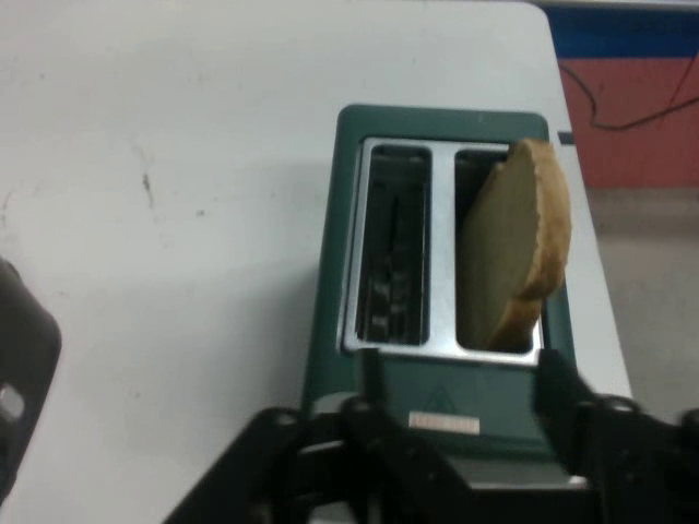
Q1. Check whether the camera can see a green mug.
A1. No

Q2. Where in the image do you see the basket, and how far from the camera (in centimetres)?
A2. Not in this picture

